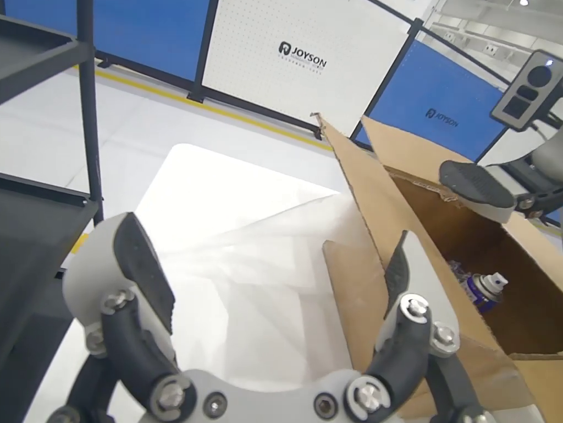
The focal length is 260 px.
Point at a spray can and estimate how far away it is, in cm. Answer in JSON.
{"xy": [483, 289], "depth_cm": 31.8}
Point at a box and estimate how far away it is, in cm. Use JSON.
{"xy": [551, 338], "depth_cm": 28.9}
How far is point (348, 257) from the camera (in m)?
0.345
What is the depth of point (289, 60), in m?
2.087
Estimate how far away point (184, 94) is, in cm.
221.6
